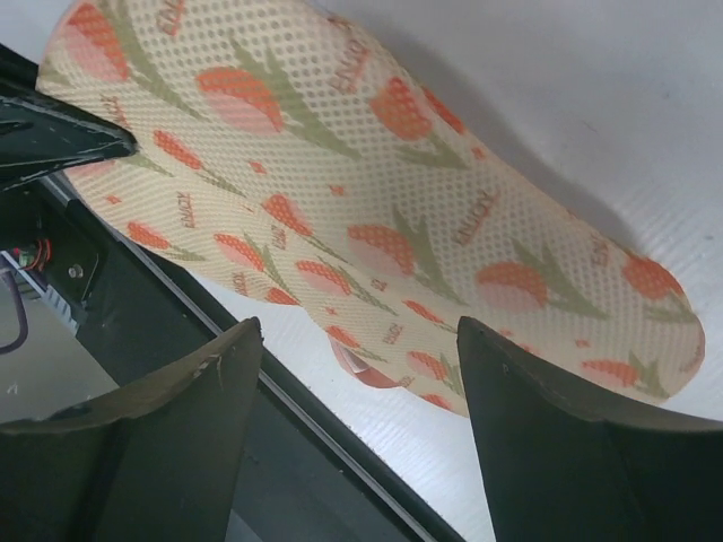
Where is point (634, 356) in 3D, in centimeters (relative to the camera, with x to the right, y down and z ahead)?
(13.1, 3.8, 21.0)

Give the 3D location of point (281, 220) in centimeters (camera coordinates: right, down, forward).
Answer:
(-3.4, -2.3, 18.3)

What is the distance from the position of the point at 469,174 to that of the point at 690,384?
19.8 cm

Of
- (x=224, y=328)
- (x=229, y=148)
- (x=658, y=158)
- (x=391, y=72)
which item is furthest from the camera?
(x=224, y=328)

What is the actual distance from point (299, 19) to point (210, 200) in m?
0.096

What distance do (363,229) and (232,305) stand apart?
0.764ft

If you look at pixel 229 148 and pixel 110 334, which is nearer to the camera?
pixel 229 148

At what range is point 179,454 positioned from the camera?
0.085 metres

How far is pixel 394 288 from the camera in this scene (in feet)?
0.643

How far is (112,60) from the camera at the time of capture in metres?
0.146

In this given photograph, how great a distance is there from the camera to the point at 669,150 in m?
0.228

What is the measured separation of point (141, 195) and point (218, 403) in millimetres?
141

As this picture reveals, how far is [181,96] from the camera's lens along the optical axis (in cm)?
14.9

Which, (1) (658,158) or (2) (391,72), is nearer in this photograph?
(2) (391,72)

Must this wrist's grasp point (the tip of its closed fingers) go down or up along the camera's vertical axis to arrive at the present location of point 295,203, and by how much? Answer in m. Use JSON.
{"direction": "up", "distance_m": 0.046}

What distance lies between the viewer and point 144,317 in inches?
16.25

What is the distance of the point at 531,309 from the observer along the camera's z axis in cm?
19.2

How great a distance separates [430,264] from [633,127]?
148 millimetres

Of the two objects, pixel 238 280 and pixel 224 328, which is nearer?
pixel 238 280

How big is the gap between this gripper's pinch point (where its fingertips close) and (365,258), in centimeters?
4.0

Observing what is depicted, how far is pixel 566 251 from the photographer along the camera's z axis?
0.180 meters

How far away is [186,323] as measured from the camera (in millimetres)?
393

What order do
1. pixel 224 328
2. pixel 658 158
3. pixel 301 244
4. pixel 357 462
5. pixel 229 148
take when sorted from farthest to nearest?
pixel 224 328
pixel 357 462
pixel 658 158
pixel 301 244
pixel 229 148

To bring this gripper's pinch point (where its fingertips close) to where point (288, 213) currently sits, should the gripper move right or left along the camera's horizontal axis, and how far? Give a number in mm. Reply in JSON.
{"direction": "left", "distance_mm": 28}

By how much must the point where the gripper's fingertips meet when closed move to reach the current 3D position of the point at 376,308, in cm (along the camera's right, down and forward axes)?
(0.9, -0.1, 8.1)

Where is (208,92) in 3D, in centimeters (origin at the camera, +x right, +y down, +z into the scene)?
(-5.1, -6.1, 14.5)

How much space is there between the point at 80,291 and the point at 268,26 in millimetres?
405
